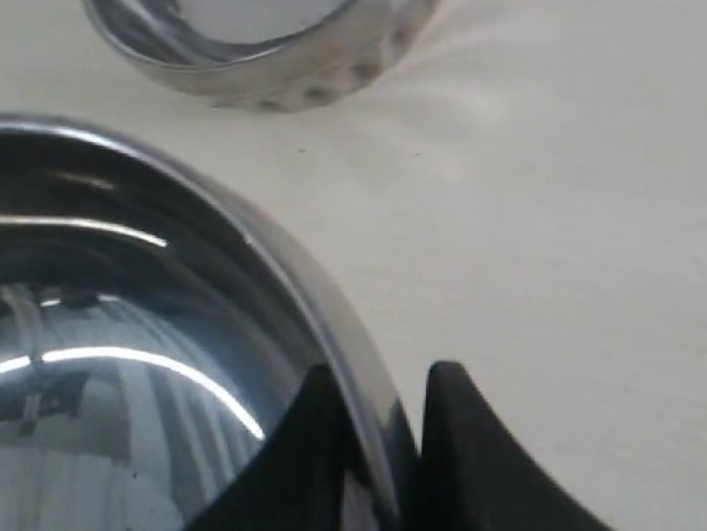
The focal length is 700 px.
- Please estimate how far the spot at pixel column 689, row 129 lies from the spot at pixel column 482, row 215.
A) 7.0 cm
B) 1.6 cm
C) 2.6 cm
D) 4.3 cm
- A
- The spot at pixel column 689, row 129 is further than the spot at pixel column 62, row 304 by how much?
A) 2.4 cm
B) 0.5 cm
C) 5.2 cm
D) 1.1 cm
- C
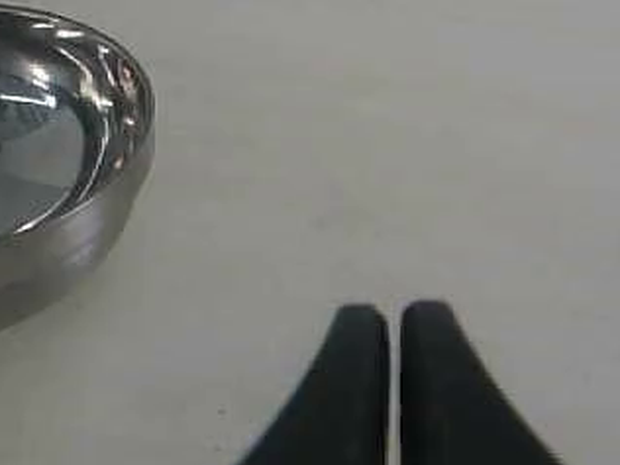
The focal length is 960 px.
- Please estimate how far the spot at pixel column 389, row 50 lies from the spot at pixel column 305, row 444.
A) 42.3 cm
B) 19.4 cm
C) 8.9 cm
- A
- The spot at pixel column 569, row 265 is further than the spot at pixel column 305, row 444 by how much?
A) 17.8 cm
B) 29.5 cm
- B
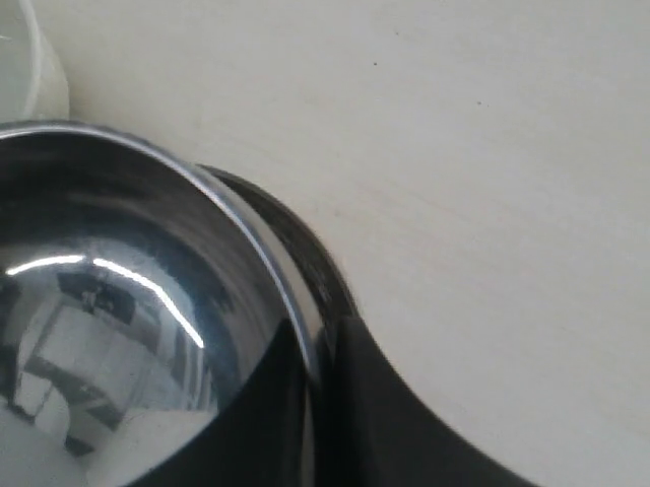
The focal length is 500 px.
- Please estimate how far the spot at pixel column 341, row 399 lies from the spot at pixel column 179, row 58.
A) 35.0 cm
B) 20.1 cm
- B
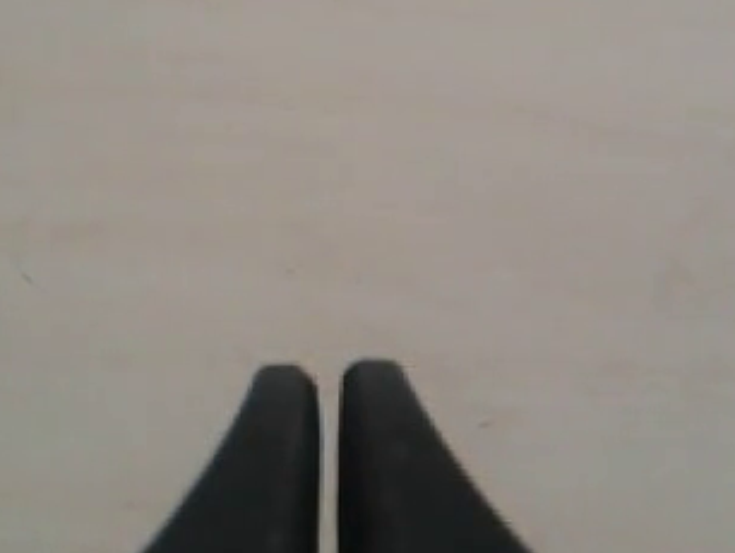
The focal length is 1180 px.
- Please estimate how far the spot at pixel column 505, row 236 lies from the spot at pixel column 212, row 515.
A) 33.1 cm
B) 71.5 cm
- A
